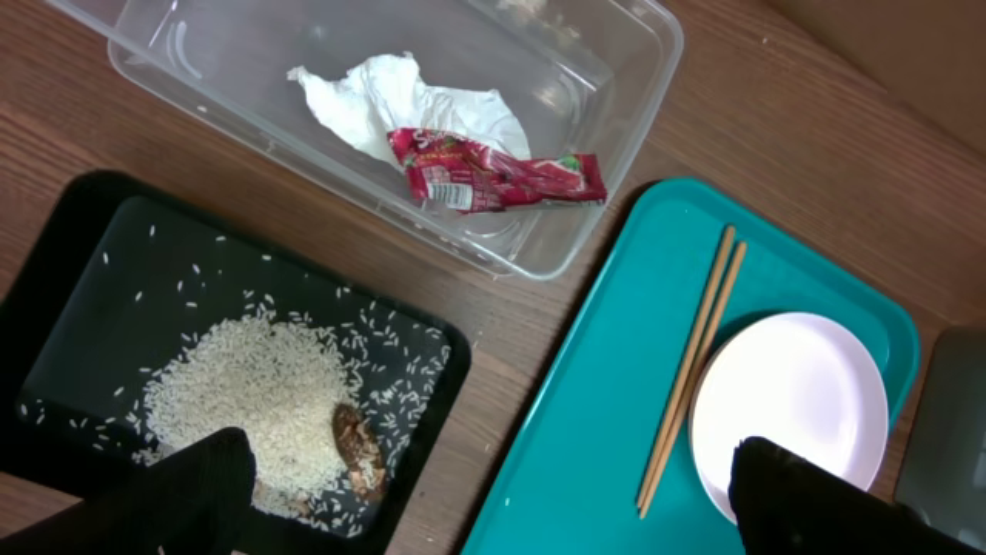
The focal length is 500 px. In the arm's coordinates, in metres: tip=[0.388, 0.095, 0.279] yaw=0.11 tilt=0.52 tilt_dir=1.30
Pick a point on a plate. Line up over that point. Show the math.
Plate: pixel (792, 392)
Where the gripper would land: (414, 331)
Gap right in the picture ~ 0.321 m
Gap up in the picture ~ -0.055 m
Picture right, in the arm's axes = (cos(yaw), sin(yaw)) = (cos(0.11), sin(0.11)) = (0.994, 0.110)
Picture up, in the arm's axes = (-sin(yaw), cos(yaw)) = (-0.110, 0.994)
Move = gap right * picture right + gap up * picture up = 0.321 * (0.994, 0.110) + (-0.055) * (-0.110, 0.994) = (0.325, -0.019) m
Target = tip + move = (0.388, 0.095) + (0.325, -0.019) = (0.713, 0.076) m
Length of the move = sqrt(0.325**2 + (-0.019)**2) = 0.326 m
Lined up before the move (within 0.02 m)? 0.326 >= 0.02, so no
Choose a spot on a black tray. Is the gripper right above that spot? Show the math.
Black tray: pixel (108, 210)
Where the gripper would land: (414, 331)
Gap right in the picture ~ -0.202 m
Gap up in the picture ~ 0.081 m
Picture right, in the arm's axes = (cos(yaw), sin(yaw)) = (cos(0.11), sin(0.11)) = (0.994, 0.110)
Picture up, in the arm's axes = (-sin(yaw), cos(yaw)) = (-0.110, 0.994)
Move = gap right * picture right + gap up * picture up = -0.202 * (0.994, 0.110) + 0.081 * (-0.110, 0.994) = (-0.210, 0.058) m
Target = tip + move = (0.388, 0.095) + (-0.210, 0.058) = (0.178, 0.153) m
Length of the move = sqrt((-0.210)**2 + 0.058**2) = 0.218 m
Lined up (within 0.02 m)? 0.218 >= 0.02, so no
